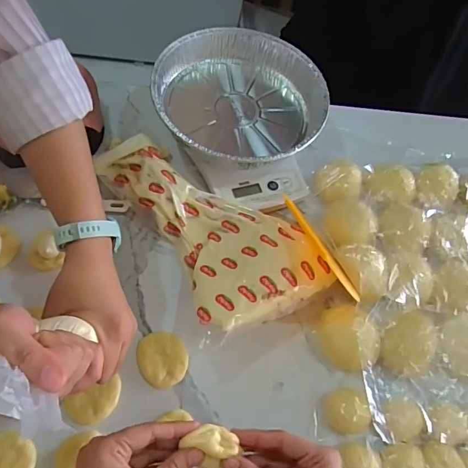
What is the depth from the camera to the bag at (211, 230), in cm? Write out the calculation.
Opposite edges: (142, 134), (272, 319)
Physical size across the view ≈ 26.3 cm
Size in the image = √((272 - 142)² + (319 - 134)²) = 226 px
Focal length ≈ 430 px
Depth = focal length × physical size / size in the image = 430 × 26.3 / 226 = 50.0 cm
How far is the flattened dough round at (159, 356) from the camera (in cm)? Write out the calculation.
Opposite edges: (162, 331), (162, 389)
Physical size across the view ≈ 6.1 cm
Size in the image = 389 - 331 = 58 px
Depth = focal length × physical size / size in the image = 430 × 6.1 / 58 = 45.2 cm
